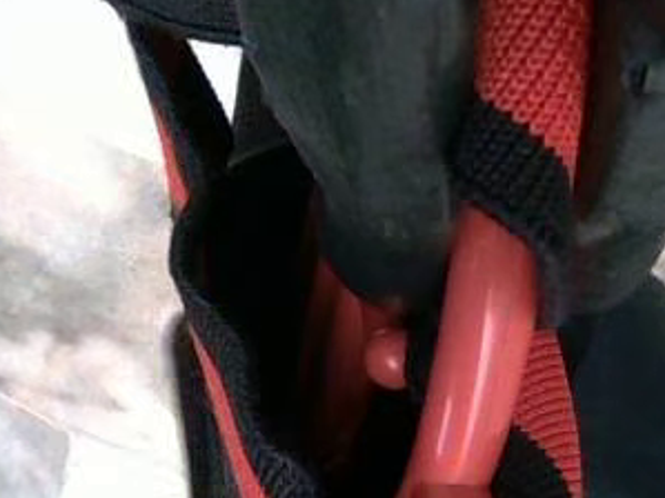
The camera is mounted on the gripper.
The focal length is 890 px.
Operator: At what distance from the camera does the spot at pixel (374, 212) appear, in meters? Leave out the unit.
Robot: 0.07
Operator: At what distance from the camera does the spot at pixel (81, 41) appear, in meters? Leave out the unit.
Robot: 0.80
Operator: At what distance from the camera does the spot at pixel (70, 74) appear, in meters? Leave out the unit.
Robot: 0.81
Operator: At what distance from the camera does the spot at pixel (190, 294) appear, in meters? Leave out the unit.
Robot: 0.10
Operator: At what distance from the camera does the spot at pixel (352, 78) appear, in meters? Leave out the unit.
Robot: 0.06
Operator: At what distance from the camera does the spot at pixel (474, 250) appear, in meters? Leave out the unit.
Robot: 0.07
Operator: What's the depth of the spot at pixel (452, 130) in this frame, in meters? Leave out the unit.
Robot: 0.06
